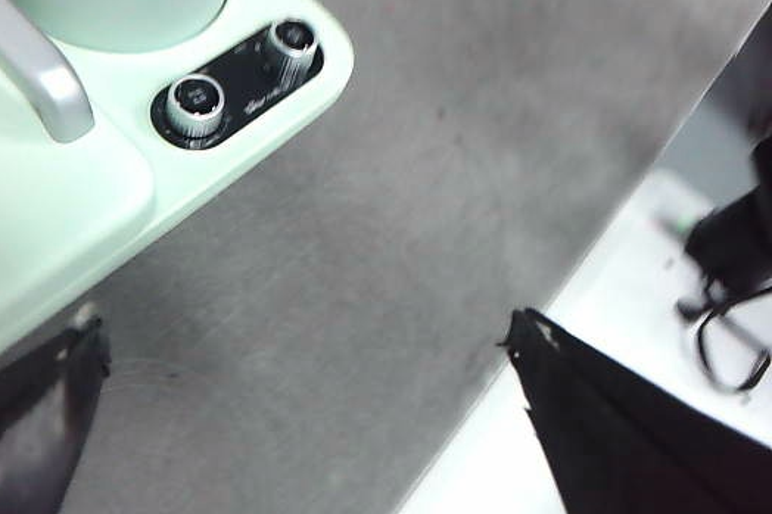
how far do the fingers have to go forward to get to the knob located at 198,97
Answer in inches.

11.0 in.

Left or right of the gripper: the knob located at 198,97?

Left.

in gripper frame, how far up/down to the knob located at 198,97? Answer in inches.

Down: 1.0 in.

